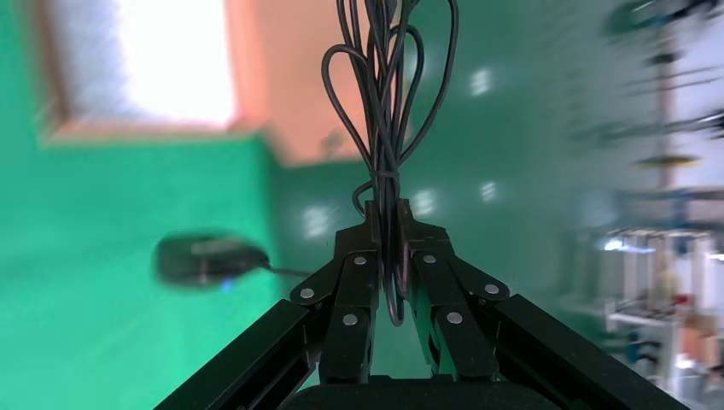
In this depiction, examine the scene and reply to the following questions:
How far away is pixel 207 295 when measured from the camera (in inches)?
15.95

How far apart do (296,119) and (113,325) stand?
0.974 ft

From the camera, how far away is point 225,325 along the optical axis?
41.9 cm

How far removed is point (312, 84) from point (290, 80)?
0.032 metres

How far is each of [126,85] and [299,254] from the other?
26.2 cm

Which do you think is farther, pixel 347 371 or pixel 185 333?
pixel 185 333

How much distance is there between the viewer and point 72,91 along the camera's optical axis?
31.4 centimetres

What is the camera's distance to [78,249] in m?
0.325

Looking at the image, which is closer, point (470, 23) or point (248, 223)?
point (248, 223)

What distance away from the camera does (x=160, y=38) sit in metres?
0.358

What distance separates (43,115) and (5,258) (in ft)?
0.391

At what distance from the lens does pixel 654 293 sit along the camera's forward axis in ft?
6.415

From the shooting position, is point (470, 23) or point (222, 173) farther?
point (470, 23)

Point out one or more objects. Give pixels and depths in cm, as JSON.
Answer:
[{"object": "black mouse", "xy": [205, 260], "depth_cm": 40.2}]

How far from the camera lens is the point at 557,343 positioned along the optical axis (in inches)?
3.18

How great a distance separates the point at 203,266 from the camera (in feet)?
1.312

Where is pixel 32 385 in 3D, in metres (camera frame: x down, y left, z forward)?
(0.147, 0.276, 0.308)

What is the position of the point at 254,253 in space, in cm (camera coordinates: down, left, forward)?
(5.2, 13.0, 44.2)
